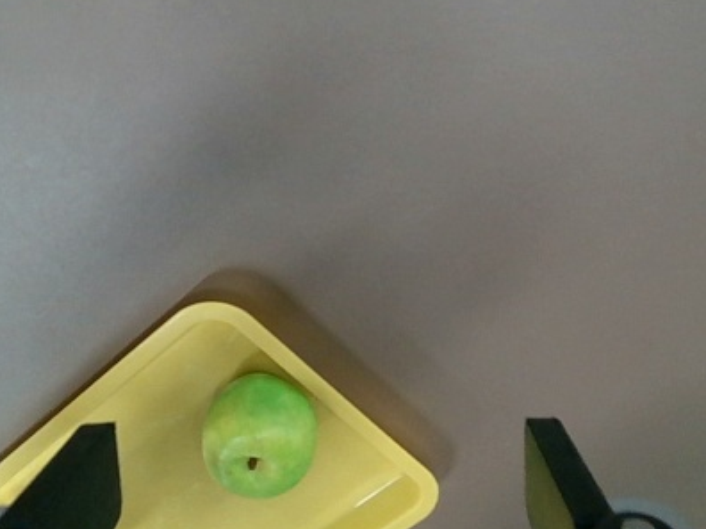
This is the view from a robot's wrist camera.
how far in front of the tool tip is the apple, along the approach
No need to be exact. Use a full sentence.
The forward offset of the apple from the gripper's fingertips along the approach axis is 28 cm.
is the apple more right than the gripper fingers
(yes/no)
No
